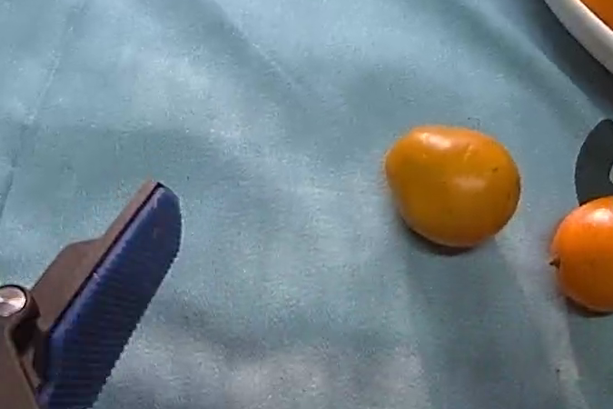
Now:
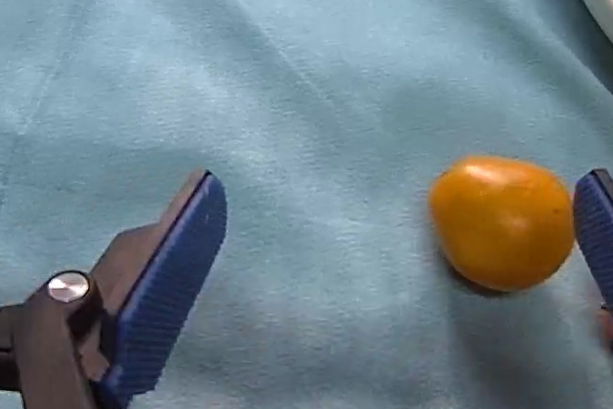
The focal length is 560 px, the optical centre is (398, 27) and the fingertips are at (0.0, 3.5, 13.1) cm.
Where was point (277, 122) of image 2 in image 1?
[252, 104]
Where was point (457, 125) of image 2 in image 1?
[415, 105]
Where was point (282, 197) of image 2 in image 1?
[257, 169]
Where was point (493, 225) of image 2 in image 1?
[439, 183]
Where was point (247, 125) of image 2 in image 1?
[225, 108]
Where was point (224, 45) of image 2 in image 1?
[205, 41]
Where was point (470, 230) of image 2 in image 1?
[419, 189]
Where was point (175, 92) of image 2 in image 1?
[162, 82]
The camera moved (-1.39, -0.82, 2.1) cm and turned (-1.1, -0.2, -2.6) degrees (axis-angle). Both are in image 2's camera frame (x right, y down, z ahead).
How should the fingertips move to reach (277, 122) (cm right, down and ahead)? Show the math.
Same point in image 1: (252, 104)
Lens distortion: small
Corrected for the turn = (252, 104) rotated by (1.1, 0.2, 2.6) degrees = (251, 86)
Shift in y = 86 - 122 = -36 px
Pixels from centre = 86 - 27 = 59 px
Depth = (focal length · move down - pixels from centre · move ahead) / shift = (560 · (-0.82) - 59 · 2.1) / (-36) = (-459.2 - 123.9) / (-36) = -583.1 / (-36) = 16.2 cm
Right of the camera = (x - centre x) · depth / focal length = (277 - 398) · 16.2 / 560 = -3.5 cm
Down from the camera = (y - centre y) · depth / focal length = (122 - 27) · 16.2 / 560 = 2.7 cm
Offset = (right, down, depth) - fingertips = (-3.5, 2.7, 16.2) - (0.0, 3.5, 13.1) = (-3.5, -0.8, 3.1) cm
Is that point where the fingertips would close? no
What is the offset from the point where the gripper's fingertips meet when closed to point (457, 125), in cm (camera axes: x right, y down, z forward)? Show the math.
Same point in image 1: (415, 105)
Lens distortion: small
Corrected for the turn = (415, 105) rotated by (1.1, 0.2, 2.6) degrees = (414, 95)
Shift in x = 414 - 457 = -43 px
Pixels from centre = 414 - 398 = 16 px
Depth = (focal length · move right - pixels from centre · move ahead) / shift = (560 · (-1.39) - 16 · 2.1) / (-43) = (-778.4 - 33.6) / (-43) = -812 / (-43) = 18.9 cm
Right of the camera = (x - centre x) · depth / focal length = (457 - 398) · 18.9 / 560 = 2.0 cm
Down from the camera = (y - centre y) · depth / focal length = (125 - 27) · 18.9 / 560 = 3.3 cm
Offset = (right, down, depth) - fingertips = (2.0, 3.3, 18.9) - (0.0, 3.5, 13.1) = (2.0, -0.2, 5.8) cm
Is that point where the fingertips would close? no
